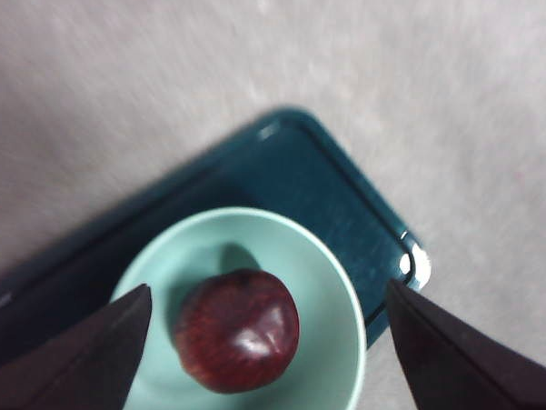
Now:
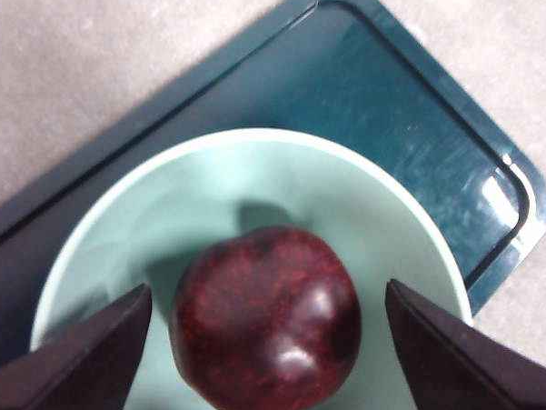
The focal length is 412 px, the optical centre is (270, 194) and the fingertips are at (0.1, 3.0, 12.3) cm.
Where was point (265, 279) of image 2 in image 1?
[245, 298]
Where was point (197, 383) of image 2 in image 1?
[199, 360]
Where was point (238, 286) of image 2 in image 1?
[229, 301]
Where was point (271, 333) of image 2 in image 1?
[246, 330]
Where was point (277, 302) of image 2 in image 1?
[251, 313]
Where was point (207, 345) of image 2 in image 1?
[208, 336]
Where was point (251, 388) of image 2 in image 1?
[233, 363]
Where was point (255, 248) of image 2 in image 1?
[239, 280]
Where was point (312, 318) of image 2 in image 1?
[271, 323]
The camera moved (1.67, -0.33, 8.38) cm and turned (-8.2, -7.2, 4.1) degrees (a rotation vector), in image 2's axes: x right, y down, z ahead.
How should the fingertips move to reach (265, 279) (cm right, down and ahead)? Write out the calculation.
Same point in image 1: (245, 298)
Lens distortion: small
Corrected for the turn = (245, 298) rotated by (8.2, 7.2, -4.1) degrees = (302, 237)
Parallax in y = 237 − 279 = -42 px
Pixels from centre = 237 − 194 = 43 px
Depth = (focal length × move down − pixels from centre × move ahead) ÷ parallax = (412 × (-0.33) − 43 × 8.38) ÷ (-42) = (-135.96 − 360.34) ÷ (-42) = -496.3 ÷ (-42) = 11.8 cm
Right of the camera = (x − centre x) × depth ÷ focal length = (265 − 270) × 11.8 ÷ 412 = -0.1 cm
Down from the camera = (y − centre y) × depth ÷ focal length = (279 − 194) × 11.8 ÷ 412 = 2.4 cm
Offset = (right, down, depth) − fingertips = (-0.1, 2.4, 11.8) − (0.1, 3.0, 12.3) = (-0.2, -0.6, -0.5) cm
Between the fingers? yes
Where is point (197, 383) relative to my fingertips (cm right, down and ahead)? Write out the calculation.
Same point in image 1: (199, 360)
Lens distortion: small
Corrected for the turn = (199, 360) rotated by (8.2, 7.2, -4.1) degrees = (263, 296)
Parallax in y = 296 − 383 = -87 px
Pixels from centre = 296 − 194 = 102 px
Depth = (focal length × move down − pixels from centre × move ahead) ÷ parallax = (412 × (-0.33) − 102 × 8.38) ÷ (-87) = (-135.96 − 854.76) ÷ (-87) = -990.72 ÷ (-87) = 11.4 cm
Right of the camera = (x − centre x) × depth ÷ focal length = (197 − 270) × 11.4 ÷ 412 = -2.0 cm
Down from the camera = (y − centre y) × depth ÷ focal length = (383 − 194) × 11.4 ÷ 412 = 5.2 cm
Offset = (right, down, depth) − fingertips = (-2.0, 5.2, 11.4) − (0.1, 3.0, 12.3) = (-2.1, 2.2, -0.9) cm
Between the fingers? maybe
